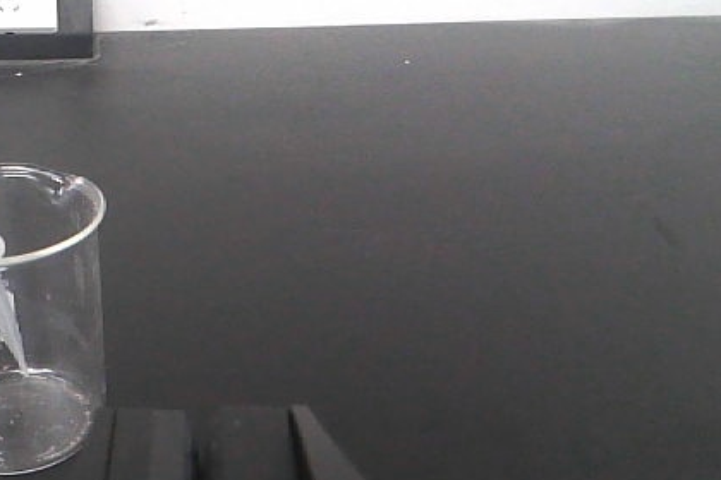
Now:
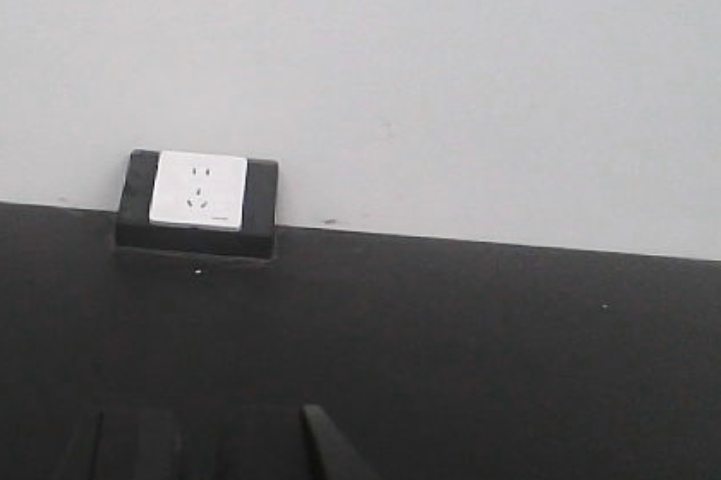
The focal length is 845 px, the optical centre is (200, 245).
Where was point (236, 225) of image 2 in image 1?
[52, 26]
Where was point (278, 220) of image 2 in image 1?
[97, 24]
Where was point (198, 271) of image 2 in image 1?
[19, 74]
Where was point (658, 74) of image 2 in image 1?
out of view
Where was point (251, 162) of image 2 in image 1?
out of view
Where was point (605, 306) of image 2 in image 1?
[407, 63]
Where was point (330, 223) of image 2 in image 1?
[151, 24]
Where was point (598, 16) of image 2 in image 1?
out of view
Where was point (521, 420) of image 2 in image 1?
[334, 152]
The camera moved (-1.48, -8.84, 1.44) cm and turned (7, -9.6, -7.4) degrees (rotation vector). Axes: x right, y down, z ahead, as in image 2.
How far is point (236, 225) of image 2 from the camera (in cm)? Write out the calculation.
Match in image 1: (52, 26)
Lens distortion: small
Without the rotation = (52, 26) rotated by (-7, 9.6, 7.4) degrees = (218, 128)
Parallax in y = 128 - 225 = -97 px
Pixels from centre = 128 - 245 = -117 px
Depth = (focal length * move down - pixels from centre * move ahead) / parallax = (845 * (-8.84) - (-117) * 1.44) / (-97) = (-7469.8 - (-168.48)) / (-97) = -7301.32 / (-97) = 75.3 cm
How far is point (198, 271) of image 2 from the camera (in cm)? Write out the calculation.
Match in image 1: (19, 74)
Lens distortion: small
Without the rotation = (19, 74) rotated by (-7, 9.6, 7.4) degrees = (181, 170)
Parallax in y = 170 - 271 = -101 px
Pixels from centre = 170 - 245 = -75 px
Depth = (focal length * move down - pixels from centre * move ahead) / parallax = (845 * (-8.84) - (-75) * 1.44) / (-101) = (-7469.8 - (-108)) / (-101) = -7361.8 / (-101) = 72.9 cm
